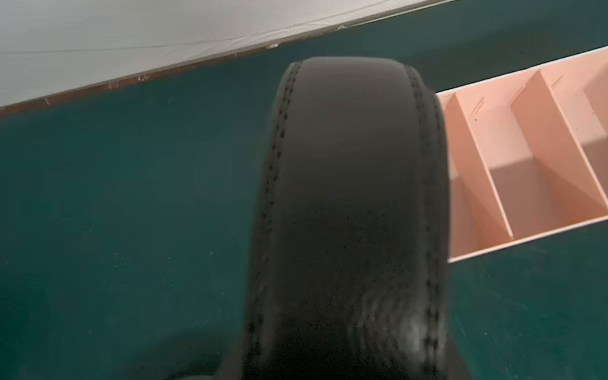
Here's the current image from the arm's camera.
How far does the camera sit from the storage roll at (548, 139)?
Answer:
Estimated at 311 millimetres.
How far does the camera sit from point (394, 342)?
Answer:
Estimated at 68 millimetres.
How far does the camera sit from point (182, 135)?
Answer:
Estimated at 396 millimetres.
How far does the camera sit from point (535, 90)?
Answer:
Estimated at 311 millimetres.
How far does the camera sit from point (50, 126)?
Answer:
Estimated at 417 millimetres.
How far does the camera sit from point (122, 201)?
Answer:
Estimated at 388 millimetres.
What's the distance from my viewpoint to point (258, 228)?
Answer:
Depth: 74 millimetres.
